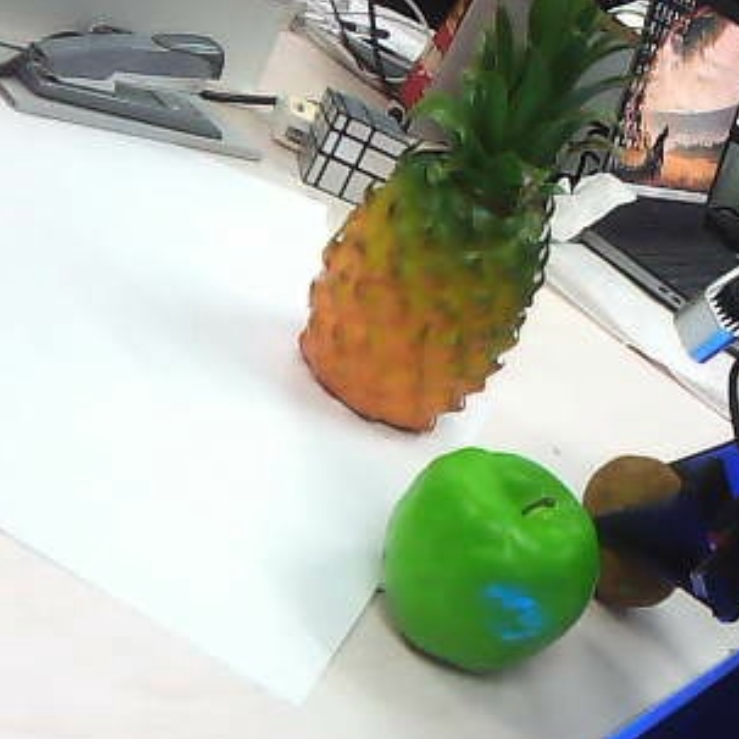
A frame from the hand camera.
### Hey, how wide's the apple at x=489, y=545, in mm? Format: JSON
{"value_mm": 82}

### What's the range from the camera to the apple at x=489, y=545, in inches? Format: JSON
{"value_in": 15.0}

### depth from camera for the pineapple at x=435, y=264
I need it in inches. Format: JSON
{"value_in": 19.6}

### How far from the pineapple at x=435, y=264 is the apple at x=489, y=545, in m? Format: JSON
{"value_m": 0.164}

